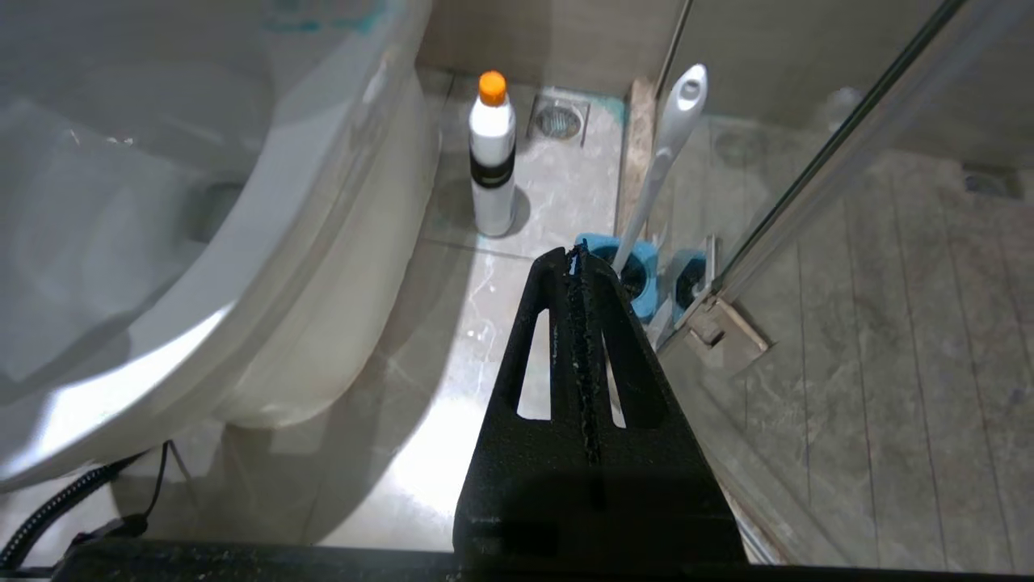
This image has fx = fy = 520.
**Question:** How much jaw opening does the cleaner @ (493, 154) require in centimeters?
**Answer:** 5.7 centimeters.

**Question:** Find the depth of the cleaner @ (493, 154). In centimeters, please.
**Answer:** 65.5 centimeters.

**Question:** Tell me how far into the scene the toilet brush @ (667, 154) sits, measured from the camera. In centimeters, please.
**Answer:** 42.7 centimeters.

